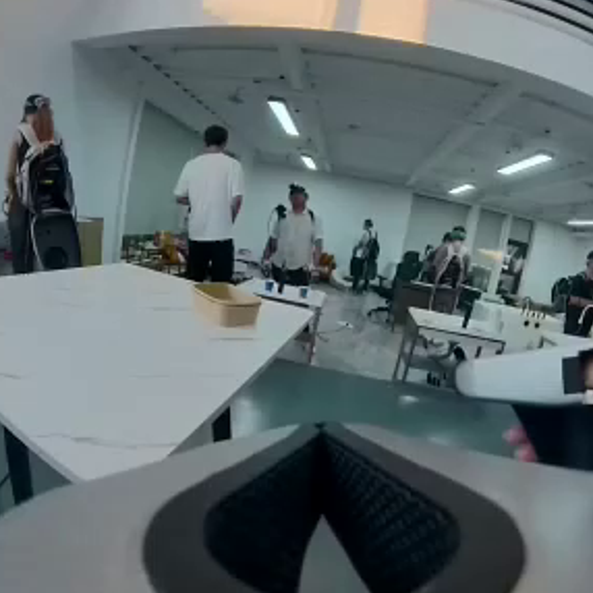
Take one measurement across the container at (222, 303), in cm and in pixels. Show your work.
True size ≈ 14.3 cm
Edge pixels: (195, 304), (260, 304)
Size in the image = 260 - 195 = 65 px
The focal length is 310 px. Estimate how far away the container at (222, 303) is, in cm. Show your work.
Depth = focal length × true size / size in the image = 310 × 14.3 / 65 = 68.2 cm
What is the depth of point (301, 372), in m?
2.125
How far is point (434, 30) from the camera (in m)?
1.831
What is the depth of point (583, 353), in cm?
12.8
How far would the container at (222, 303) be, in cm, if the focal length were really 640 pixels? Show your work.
Depth = focal length × true size / size in the image = 640 × 14.3 / 65 = 140.8 cm
